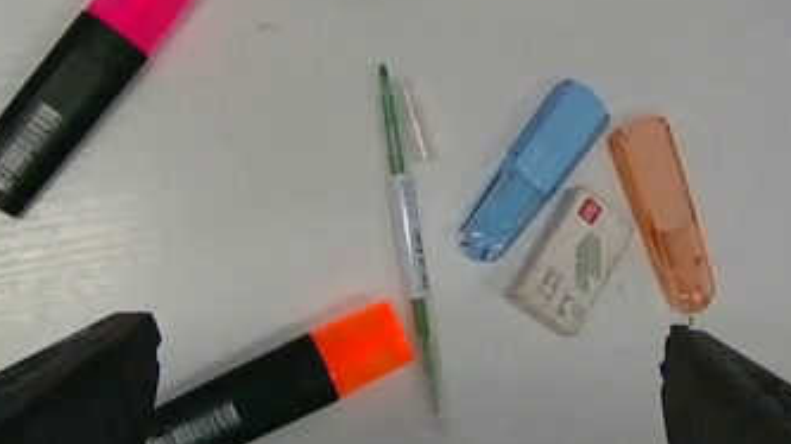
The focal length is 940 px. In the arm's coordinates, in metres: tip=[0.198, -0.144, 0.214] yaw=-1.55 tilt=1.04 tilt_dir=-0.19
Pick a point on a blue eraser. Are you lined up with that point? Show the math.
Blue eraser: at (530, 167)
Spot straight below the gripper: (242, 347)
Gap right in the picture ≈ 0.110 m
Gap up in the picture ≈ 0.073 m
Picture right, in the arm's axes = (cos(yaw), sin(yaw)) = (cos(-1.55), sin(-1.55)) = (0.021, -1.000)
Picture up, in the arm's axes = (-sin(yaw), cos(yaw)) = (1.000, 0.021)
Move = gap right * picture right + gap up * picture up = 0.110 * (0.021, -1.000) + 0.073 * (1.000, 0.021) = (0.075, -0.108) m
Target = tip + move = (0.198, -0.144) + (0.075, -0.108) = (0.273, -0.252) m
Distance to move = sqrt(0.075^2 + (-0.108)^2) = 0.131 m
Lined up (within 0.02 m)? 0.131 >= 0.02, so no
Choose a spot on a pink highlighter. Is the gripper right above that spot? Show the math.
Pink highlighter: at (77, 81)
Spot straight below the gripper: (242, 347)
Gap right in the picture ≈ -0.060 m
Gap up in the picture ≈ 0.090 m
Picture right, in the arm's axes = (cos(yaw), sin(yaw)) = (cos(-1.55), sin(-1.55)) = (0.021, -1.000)
Picture up, in the arm's axes = (-sin(yaw), cos(yaw)) = (1.000, 0.021)
Move = gap right * picture right + gap up * picture up = -0.060 * (0.021, -1.000) + 0.090 * (1.000, 0.021) = (0.089, 0.062) m
Target = tip + move = (0.198, -0.144) + (0.089, 0.062) = (0.287, -0.082) m
Distance to move = sqrt(0.089^2 + 0.062^2) = 0.108 m
Lined up (within 0.02 m)? 0.108 >= 0.02, so no
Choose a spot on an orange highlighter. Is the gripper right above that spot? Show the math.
Orange highlighter: at (276, 392)
Spot straight below the gripper: (242, 347)
Gap right in the picture ≈ 0.011 m
Gap up in the picture ≈ -0.015 m
Picture right, in the arm's axes = (cos(yaw), sin(yaw)) = (cos(-1.55), sin(-1.55)) = (0.021, -1.000)
Picture up, in the arm's axes = (-sin(yaw), cos(yaw)) = (1.000, 0.021)
Move = gap right * picture right + gap up * picture up = 0.011 * (0.021, -1.000) + (-0.015) * (1.000, 0.021) = (-0.015, -0.011) m
Target = tip + move = (0.198, -0.144) + (-0.015, -0.011) = (0.183, -0.155) m
Distance to move = sqrt((-0.015)^2 + (-0.011)^2) = 0.019 m
Lined up (within 0.02 m)? 0.019 < 0.02, so yes
